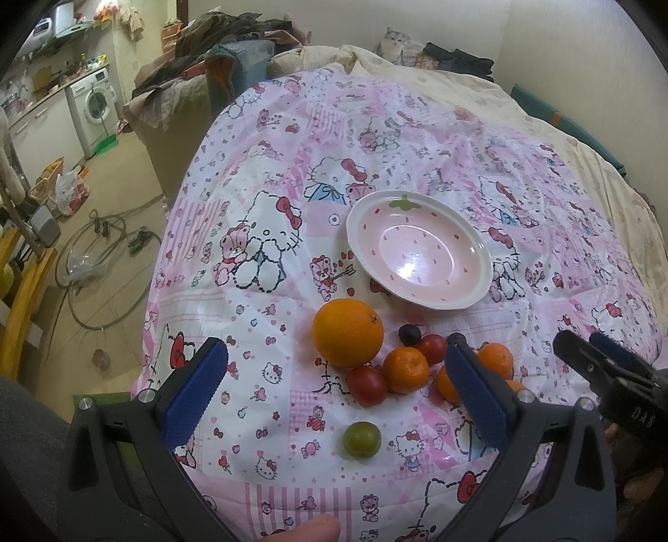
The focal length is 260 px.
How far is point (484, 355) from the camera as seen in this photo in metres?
0.220

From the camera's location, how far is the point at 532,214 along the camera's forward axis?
1.281 feet

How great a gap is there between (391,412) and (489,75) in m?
1.811

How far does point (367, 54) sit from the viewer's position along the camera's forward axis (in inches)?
30.80

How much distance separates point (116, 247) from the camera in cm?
84.8

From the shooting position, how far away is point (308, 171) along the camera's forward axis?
1.252 feet

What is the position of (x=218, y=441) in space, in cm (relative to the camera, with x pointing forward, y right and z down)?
(15.3, -9.2, 13.7)

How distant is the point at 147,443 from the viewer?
0.040 m

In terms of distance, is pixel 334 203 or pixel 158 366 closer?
pixel 158 366

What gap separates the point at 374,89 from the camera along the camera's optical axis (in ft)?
1.987

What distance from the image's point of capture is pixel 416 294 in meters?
0.276

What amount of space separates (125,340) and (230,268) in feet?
2.497

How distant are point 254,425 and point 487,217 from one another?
0.440 m

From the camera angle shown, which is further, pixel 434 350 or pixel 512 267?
pixel 512 267

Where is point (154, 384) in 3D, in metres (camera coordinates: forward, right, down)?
(0.211, -0.199, 0.128)

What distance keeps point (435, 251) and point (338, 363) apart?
21.4 centimetres

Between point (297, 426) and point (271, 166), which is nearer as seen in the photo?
point (297, 426)

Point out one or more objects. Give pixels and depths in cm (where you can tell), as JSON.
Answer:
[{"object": "washing machine", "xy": [93, 106]}, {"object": "pink cartoon-print sheet", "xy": [259, 292], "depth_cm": 24.0}, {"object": "red tomato", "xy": [432, 349], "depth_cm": 22.5}, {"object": "plate", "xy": [419, 249], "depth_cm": 32.9}, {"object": "dark plum", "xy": [408, 334], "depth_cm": 24.0}, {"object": "cat", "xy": [395, 39]}]
